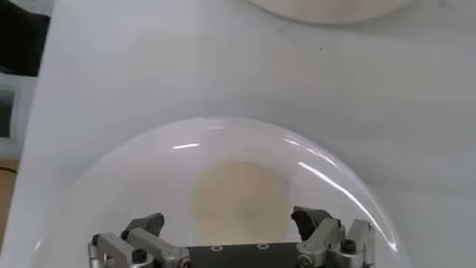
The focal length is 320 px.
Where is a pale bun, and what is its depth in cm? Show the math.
Position in the image: (238, 201)
Endpoints: (192, 205), (288, 200)
Size in the image = √((288 − 192)² + (205 − 200)²) = 96 px
Physical size ≈ 8.5 cm
Depth = focal length × physical size / size in the image = 320 × 8.5 / 96 = 28.3 cm
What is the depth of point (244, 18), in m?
0.32
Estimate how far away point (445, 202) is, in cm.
29.3
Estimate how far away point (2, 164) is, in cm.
100.1
